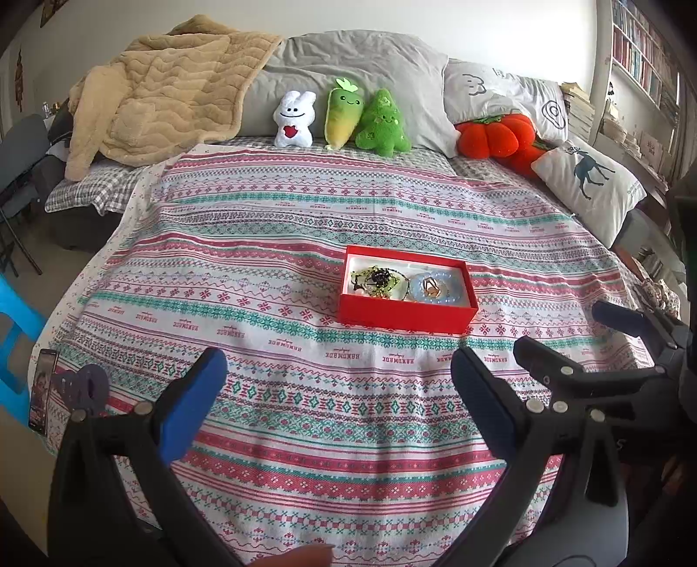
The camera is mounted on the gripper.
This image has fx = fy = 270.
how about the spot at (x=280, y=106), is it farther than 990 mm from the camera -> no
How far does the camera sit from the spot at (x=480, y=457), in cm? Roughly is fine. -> 20 cm
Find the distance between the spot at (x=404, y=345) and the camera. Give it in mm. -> 323 mm
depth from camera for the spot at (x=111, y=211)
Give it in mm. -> 589 mm
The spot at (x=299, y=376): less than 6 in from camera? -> no
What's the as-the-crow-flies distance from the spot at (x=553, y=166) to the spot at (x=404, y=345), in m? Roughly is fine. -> 0.83 m
